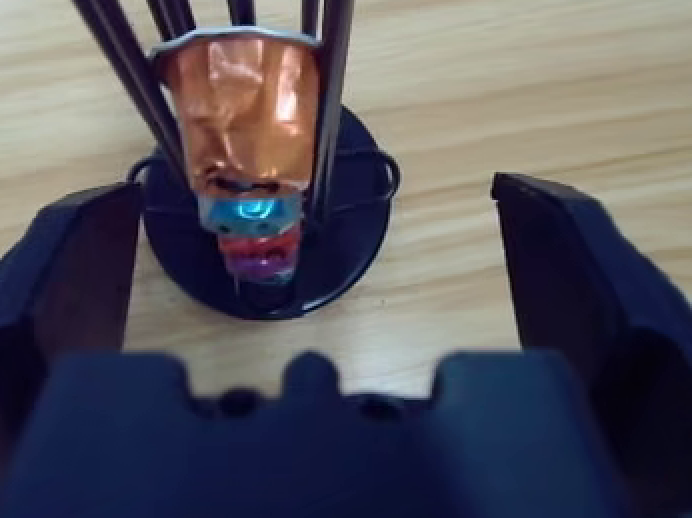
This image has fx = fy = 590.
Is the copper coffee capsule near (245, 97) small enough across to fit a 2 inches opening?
yes
